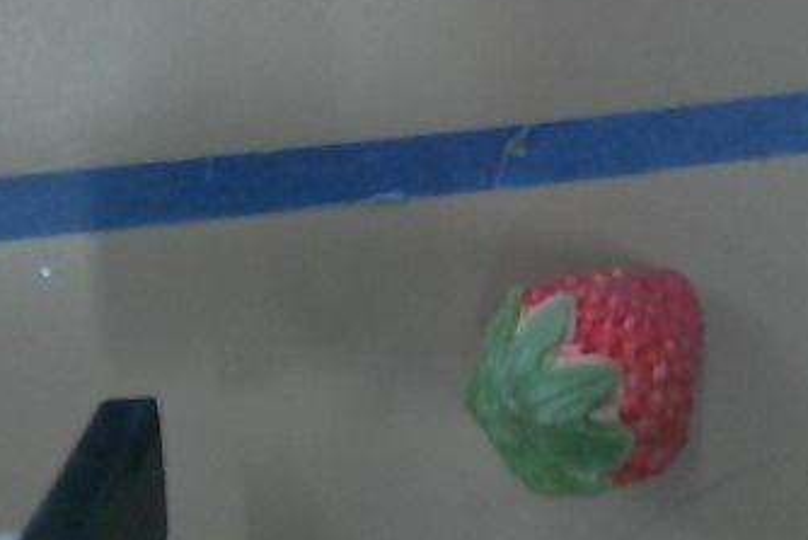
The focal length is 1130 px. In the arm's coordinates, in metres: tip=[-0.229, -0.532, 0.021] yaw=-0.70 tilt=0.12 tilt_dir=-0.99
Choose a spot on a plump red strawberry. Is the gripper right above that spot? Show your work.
Plump red strawberry: at (589, 362)
Where the gripper would land: (499, 428)
Gap right in the image ≈ 0.011 m
Gap up in the image ≈ 0.012 m
Image right, in the arm's axes = (cos(yaw), sin(yaw)) = (cos(-0.70), sin(-0.70)) = (0.765, -0.644)
Image up, in the arm's axes = (-sin(yaw), cos(yaw)) = (0.644, 0.765)
Move = gap right × image right + gap up × image up = 0.011 × (0.765, -0.644) + 0.012 × (0.644, 0.765) = (0.016, 0.002) m
Target = tip + move = (-0.229, -0.532) + (0.016, 0.002) = (-0.213, -0.530) m
Distance to move = √(0.016² + 0.002²) = 0.016 m
Lined up (within 0.02 m)? 0.016 < 0.02, so yes
